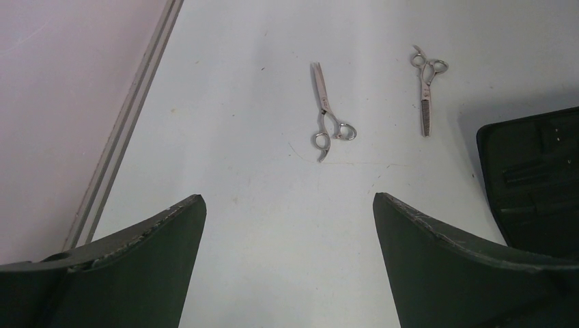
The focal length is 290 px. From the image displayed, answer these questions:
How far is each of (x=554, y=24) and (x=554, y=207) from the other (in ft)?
1.081

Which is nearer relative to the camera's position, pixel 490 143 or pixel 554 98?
pixel 490 143

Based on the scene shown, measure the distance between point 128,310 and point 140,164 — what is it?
1.197ft

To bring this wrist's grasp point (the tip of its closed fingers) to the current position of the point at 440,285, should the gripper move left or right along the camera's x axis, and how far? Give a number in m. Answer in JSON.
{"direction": "right", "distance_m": 0.044}

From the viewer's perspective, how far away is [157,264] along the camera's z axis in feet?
0.320

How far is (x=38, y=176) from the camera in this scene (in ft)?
1.156

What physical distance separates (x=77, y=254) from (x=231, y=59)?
0.445 m

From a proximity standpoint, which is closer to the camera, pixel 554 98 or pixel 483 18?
pixel 554 98

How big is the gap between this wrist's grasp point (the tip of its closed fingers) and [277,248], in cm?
22.2

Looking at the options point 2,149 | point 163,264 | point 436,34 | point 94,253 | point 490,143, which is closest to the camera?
point 94,253

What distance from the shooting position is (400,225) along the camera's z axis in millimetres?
114

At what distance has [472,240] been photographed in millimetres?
86

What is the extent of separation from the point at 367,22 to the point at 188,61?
1.006 ft

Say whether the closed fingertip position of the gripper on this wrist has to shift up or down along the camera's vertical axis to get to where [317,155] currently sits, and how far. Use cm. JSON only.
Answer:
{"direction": "up", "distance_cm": 3.1}

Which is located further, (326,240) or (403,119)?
(403,119)

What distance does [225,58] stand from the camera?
476 millimetres

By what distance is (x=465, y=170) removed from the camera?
38.7 centimetres

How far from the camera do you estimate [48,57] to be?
349mm

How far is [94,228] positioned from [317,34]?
439 millimetres

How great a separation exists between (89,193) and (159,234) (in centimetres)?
40.7

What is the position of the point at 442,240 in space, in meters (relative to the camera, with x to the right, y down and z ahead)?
(0.044, 0.022, 0.085)

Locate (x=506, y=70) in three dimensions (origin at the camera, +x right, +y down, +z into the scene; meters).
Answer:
(0.333, -0.146, 0.449)

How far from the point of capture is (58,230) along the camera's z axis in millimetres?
387

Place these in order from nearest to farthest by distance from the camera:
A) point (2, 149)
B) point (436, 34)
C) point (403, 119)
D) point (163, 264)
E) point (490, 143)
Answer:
1. point (163, 264)
2. point (2, 149)
3. point (490, 143)
4. point (403, 119)
5. point (436, 34)

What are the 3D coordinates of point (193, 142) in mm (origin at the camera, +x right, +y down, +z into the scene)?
(-139, -31, 415)

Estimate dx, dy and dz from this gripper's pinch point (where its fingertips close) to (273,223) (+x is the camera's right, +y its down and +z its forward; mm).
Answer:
(-21, 55, 217)

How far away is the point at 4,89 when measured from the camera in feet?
1.004
